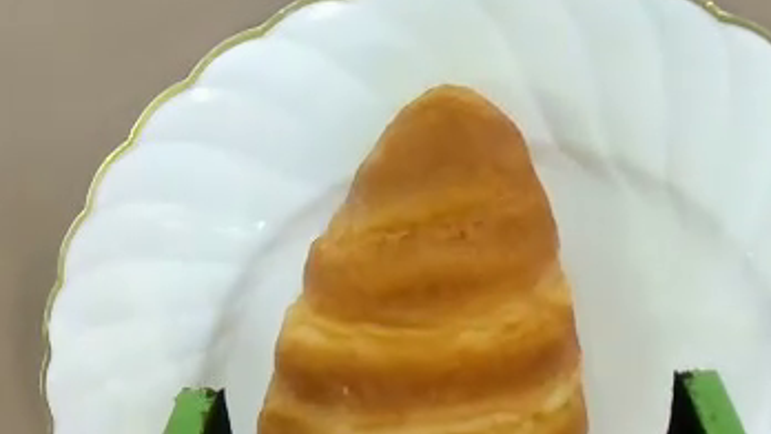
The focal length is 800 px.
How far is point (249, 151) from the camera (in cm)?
17.0
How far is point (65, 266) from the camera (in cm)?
17.4
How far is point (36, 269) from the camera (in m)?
0.19
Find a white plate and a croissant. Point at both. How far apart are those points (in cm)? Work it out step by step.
White plate: at (741, 240), depth ≈ 17.0 cm
Croissant: at (424, 401), depth ≈ 14.2 cm
Gap across the image ≈ 7.7 cm
Depth gap = 17.0 - 14.2 = 2.8 cm
Distance = √(gap across the image² + depth gap²) = √(7.7² + 2.8²) = 8.2 cm
